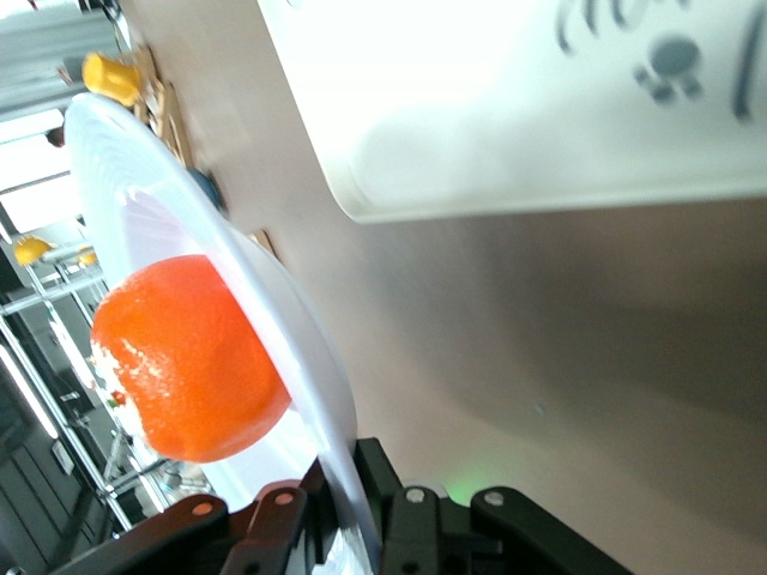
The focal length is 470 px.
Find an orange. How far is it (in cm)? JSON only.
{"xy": [174, 336], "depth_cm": 14.3}
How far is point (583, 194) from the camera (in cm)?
19.0
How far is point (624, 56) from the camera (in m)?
0.153
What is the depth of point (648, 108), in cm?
15.3
